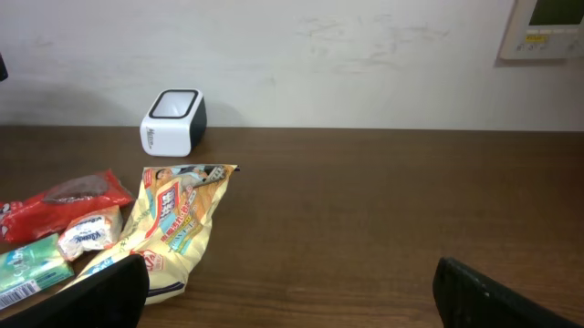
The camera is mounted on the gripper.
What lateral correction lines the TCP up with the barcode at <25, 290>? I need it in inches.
left by 9.6 in
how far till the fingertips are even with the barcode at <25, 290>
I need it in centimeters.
approximately 12.5 cm
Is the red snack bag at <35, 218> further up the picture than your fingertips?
yes
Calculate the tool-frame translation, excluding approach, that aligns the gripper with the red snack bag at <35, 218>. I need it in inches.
left by 11.4 in; down by 4.9 in
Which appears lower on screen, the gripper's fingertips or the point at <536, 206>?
the gripper's fingertips
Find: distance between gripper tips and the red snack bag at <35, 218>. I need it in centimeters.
approximately 37.4 cm
